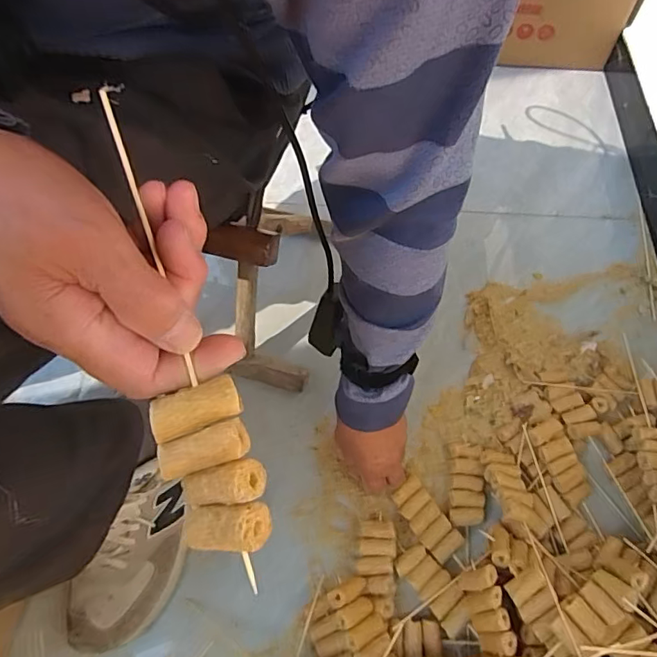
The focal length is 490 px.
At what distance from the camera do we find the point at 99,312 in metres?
0.205

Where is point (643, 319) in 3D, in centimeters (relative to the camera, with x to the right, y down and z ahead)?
(45.1, -1.3, 65.5)

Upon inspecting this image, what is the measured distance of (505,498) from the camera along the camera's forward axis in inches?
20.33

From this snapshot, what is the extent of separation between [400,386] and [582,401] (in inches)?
10.91

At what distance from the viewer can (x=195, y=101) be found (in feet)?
0.957

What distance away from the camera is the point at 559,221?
2.431 feet

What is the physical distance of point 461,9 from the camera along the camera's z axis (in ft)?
0.640

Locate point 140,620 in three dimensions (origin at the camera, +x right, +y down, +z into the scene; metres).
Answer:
(-0.179, 0.284, 0.522)

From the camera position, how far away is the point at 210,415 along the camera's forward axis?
227mm

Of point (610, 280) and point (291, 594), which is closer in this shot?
point (291, 594)

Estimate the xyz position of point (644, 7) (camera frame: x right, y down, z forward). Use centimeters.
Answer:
(51.9, -52.6, 72.9)

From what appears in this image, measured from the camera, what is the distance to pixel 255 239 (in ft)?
1.240

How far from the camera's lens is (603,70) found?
84.9cm

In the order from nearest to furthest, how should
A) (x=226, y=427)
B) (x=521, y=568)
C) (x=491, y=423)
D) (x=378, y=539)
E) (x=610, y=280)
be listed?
(x=226, y=427), (x=521, y=568), (x=378, y=539), (x=491, y=423), (x=610, y=280)

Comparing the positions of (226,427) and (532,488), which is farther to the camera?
(532,488)

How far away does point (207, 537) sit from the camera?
0.758 feet

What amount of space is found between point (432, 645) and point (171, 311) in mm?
471

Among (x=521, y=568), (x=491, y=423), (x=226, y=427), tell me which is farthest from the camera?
(x=491, y=423)

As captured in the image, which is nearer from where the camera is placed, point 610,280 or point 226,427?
point 226,427

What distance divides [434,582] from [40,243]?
0.494m

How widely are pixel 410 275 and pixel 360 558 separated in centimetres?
35.2

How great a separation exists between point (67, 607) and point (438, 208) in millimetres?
527

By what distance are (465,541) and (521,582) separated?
0.084m
